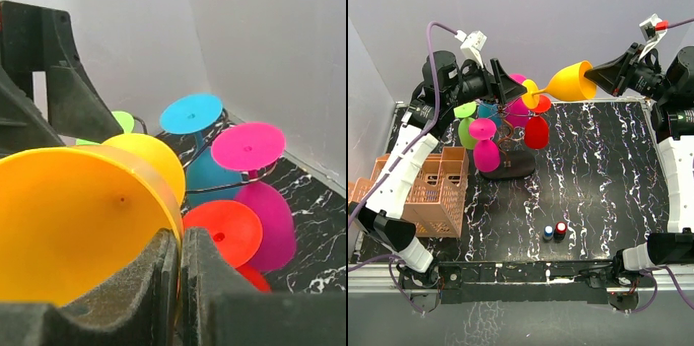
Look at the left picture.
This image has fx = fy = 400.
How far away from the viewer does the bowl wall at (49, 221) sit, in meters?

0.169 meters

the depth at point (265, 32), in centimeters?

76.1 centimeters

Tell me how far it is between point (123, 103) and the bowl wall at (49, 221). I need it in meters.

0.832 meters

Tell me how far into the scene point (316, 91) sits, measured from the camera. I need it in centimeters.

71.6 centimeters

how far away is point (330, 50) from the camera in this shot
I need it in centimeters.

64.1 centimeters

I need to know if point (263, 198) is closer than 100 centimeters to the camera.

yes

